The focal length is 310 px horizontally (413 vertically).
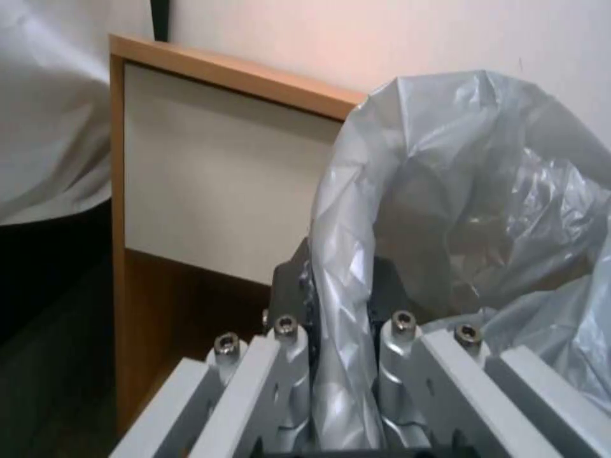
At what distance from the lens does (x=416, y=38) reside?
1.835 feet

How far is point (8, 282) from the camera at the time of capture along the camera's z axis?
32.5 centimetres

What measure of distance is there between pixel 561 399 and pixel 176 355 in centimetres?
56.6

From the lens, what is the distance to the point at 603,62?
532 mm

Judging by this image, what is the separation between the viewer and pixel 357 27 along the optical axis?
1.844 feet

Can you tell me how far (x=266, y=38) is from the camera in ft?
1.894

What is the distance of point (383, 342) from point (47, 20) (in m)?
0.381

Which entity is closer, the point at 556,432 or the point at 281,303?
the point at 556,432

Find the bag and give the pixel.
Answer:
(445, 209)

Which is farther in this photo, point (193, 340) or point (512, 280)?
point (193, 340)

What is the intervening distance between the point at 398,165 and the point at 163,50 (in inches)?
9.71

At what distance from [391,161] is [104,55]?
392mm

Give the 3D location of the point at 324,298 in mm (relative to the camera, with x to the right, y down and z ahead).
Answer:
(7, 17, 108)

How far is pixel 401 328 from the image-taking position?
3.79 inches

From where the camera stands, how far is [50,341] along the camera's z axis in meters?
0.424

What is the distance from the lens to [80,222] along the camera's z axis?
41.1 centimetres

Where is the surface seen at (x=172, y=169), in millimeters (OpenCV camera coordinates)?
(-140, -50, 325)

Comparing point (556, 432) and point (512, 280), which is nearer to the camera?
point (556, 432)
